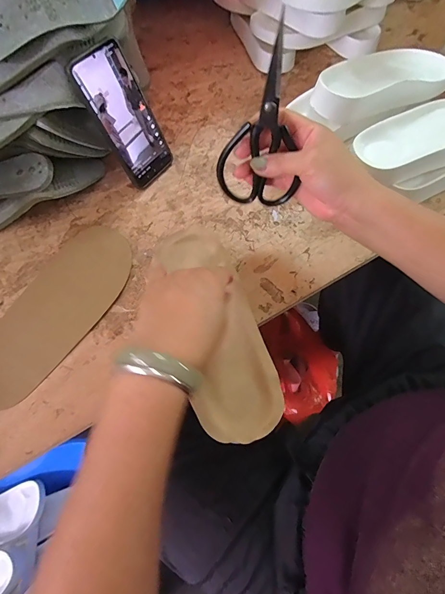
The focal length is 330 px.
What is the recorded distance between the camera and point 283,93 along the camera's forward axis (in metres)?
0.578

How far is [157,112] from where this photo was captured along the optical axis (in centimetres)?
57.2

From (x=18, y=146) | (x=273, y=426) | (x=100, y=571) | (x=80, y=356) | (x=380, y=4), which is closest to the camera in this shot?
(x=100, y=571)

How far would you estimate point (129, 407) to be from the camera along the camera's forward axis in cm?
22.5

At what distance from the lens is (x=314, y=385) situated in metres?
0.892

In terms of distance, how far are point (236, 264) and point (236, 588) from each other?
388 mm

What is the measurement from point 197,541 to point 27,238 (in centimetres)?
44.8

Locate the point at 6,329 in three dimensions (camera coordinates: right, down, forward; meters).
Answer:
(-0.256, 0.039, 0.398)

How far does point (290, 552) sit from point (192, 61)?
0.773 meters

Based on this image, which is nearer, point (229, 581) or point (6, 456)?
point (6, 456)

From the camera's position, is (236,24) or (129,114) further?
(236,24)

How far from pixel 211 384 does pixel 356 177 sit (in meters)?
0.245

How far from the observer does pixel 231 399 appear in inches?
13.23

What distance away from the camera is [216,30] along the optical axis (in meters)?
0.661

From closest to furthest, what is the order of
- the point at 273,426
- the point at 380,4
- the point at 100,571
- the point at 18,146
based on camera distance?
the point at 100,571, the point at 273,426, the point at 18,146, the point at 380,4

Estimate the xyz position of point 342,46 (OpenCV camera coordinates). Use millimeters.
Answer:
(217, -451, 603)

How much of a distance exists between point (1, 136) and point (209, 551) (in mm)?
558

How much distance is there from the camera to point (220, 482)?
431mm

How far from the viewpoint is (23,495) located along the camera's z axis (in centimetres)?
71.8

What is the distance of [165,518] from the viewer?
420 mm

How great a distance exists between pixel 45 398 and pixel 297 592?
34.2cm

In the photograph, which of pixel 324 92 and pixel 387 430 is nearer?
pixel 387 430

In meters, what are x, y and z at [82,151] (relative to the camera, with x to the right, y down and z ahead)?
(-0.190, -0.197, 0.453)
